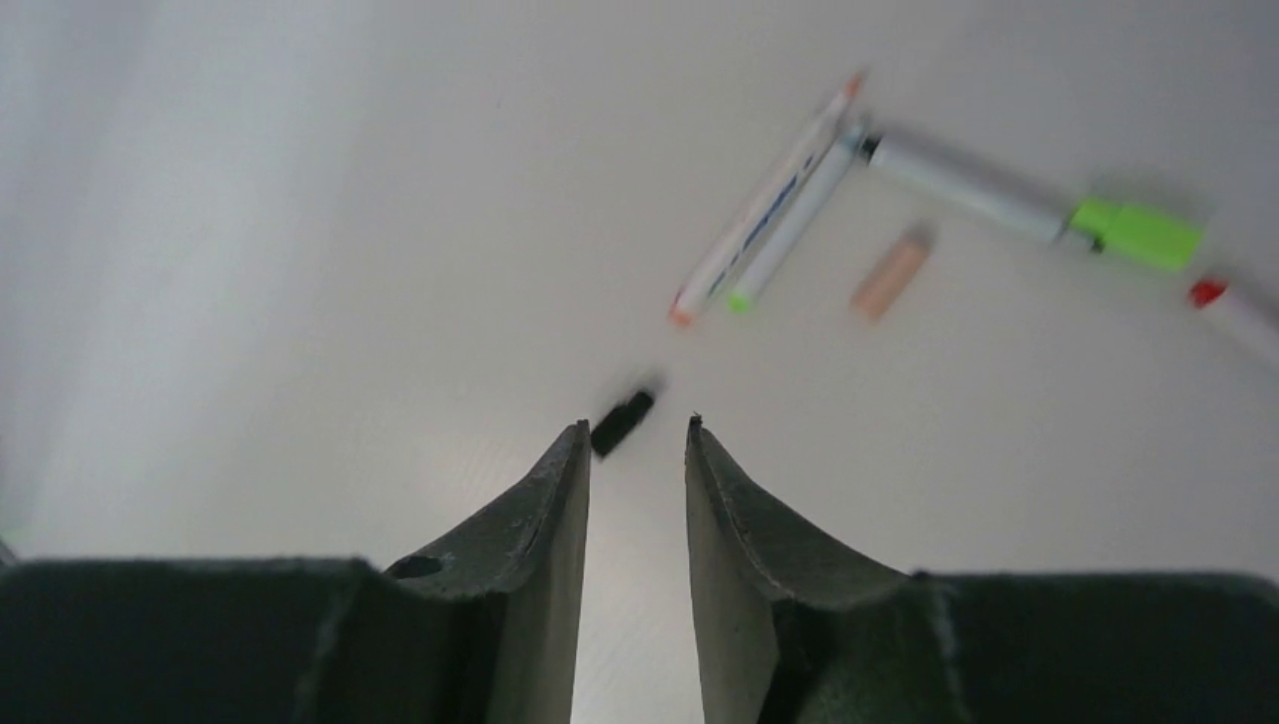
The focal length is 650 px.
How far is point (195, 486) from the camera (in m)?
0.365
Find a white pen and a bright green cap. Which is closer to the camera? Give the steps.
White pen: pixel (792, 166), depth: about 24.0 cm
Bright green cap: pixel (1134, 230), depth: about 20.9 cm
Depths: 20.9 < 24.0
Answer: bright green cap
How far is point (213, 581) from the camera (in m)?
0.034
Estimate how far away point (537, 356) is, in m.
0.289
